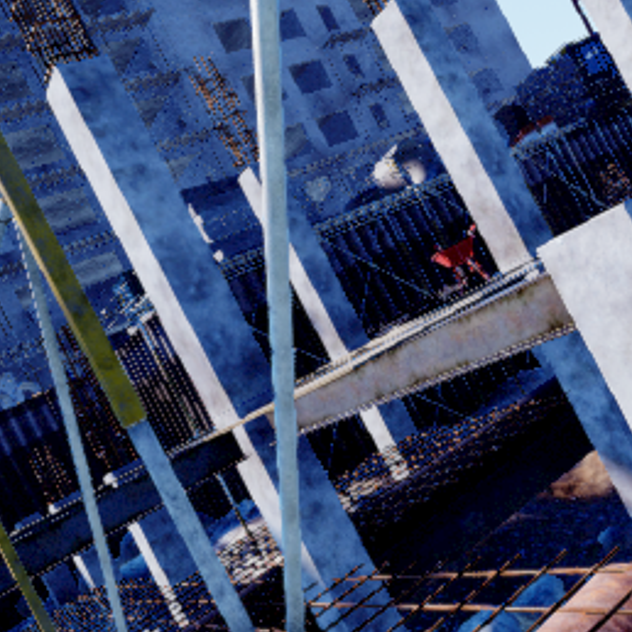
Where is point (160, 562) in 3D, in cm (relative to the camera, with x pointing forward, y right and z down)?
(1208, -243, 386)

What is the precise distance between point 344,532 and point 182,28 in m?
48.0

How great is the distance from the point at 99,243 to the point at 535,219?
35.6 m

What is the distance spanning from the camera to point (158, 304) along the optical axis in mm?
8488

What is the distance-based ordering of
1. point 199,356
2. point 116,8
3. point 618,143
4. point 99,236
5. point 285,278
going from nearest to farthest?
point 285,278, point 199,356, point 618,143, point 99,236, point 116,8

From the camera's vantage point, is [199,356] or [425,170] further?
[425,170]

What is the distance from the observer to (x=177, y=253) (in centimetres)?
824

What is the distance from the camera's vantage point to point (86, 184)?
4425cm

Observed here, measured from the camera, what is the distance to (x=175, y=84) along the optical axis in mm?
48824

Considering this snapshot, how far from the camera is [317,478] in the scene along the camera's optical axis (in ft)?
26.9

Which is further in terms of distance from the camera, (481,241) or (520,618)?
(481,241)

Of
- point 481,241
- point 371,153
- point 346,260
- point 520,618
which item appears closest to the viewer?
point 520,618

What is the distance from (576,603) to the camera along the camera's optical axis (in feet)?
18.5

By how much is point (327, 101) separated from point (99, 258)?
19.6 m

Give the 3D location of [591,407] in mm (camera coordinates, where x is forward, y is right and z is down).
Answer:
(10886, 3840, 1295)

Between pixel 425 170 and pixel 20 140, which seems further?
pixel 20 140

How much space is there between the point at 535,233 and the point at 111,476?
24.2 feet

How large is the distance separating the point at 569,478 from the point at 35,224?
14.5 metres

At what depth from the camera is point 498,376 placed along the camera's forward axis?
22.6 m

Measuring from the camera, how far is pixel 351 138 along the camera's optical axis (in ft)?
185

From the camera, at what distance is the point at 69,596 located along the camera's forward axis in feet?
67.3

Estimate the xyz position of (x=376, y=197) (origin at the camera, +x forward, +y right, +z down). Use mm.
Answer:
(26581, 2016, -3958)

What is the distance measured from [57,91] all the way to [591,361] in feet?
24.7
